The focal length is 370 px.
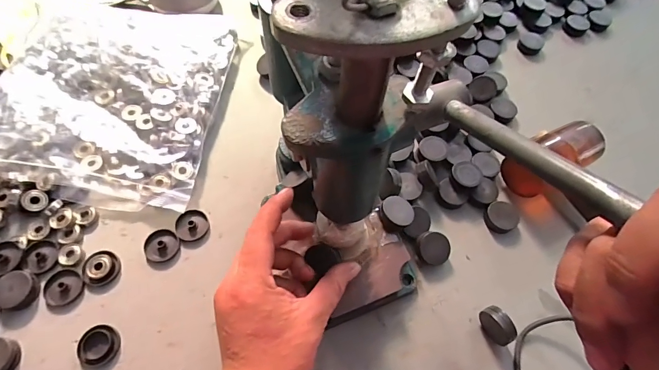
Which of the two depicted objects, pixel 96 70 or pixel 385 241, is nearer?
pixel 385 241

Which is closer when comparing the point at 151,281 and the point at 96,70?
the point at 151,281

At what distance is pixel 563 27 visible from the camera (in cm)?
54.0

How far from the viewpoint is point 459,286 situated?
36.4 centimetres

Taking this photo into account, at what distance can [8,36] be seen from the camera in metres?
0.470

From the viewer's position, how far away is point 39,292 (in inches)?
13.34

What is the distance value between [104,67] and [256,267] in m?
0.330

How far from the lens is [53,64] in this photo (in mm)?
414

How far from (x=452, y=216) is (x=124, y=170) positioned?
360mm

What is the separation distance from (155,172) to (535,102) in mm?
473

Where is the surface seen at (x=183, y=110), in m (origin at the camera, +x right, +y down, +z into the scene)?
(-0.163, -0.083, 0.409)

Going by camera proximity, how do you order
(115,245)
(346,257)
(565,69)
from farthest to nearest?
(565,69)
(115,245)
(346,257)

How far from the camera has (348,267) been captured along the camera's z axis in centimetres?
30.2

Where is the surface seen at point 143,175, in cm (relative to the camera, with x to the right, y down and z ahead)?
(-19.8, -1.1, 38.9)

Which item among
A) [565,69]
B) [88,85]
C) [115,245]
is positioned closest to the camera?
[115,245]

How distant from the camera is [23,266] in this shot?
346 millimetres

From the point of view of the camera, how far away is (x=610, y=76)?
19.89 inches

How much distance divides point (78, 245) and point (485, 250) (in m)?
0.411

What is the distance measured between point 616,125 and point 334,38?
523 mm

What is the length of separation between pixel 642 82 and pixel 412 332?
0.473 m

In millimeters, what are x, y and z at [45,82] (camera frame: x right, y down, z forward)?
(-307, -111, 396)

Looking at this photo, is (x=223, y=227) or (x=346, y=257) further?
(x=223, y=227)

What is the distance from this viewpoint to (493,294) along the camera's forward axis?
35.9 centimetres
